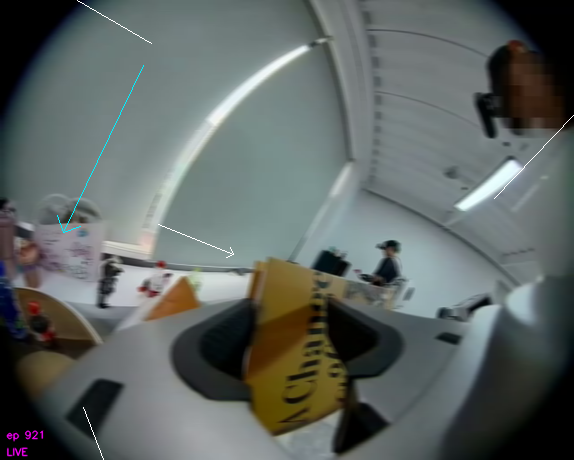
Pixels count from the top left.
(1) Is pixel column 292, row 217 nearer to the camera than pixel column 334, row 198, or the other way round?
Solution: pixel column 292, row 217
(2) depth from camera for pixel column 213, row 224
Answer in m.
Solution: 0.77
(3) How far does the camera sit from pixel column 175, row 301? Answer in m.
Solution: 0.36
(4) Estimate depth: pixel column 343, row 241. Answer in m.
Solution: 2.73
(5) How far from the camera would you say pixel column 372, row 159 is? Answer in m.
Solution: 2.04
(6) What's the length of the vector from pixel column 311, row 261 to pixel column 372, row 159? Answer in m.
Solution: 2.11
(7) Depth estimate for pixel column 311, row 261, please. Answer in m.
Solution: 2.13
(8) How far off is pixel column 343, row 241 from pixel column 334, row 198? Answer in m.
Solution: 1.11
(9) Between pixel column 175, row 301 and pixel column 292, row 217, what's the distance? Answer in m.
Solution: 1.28
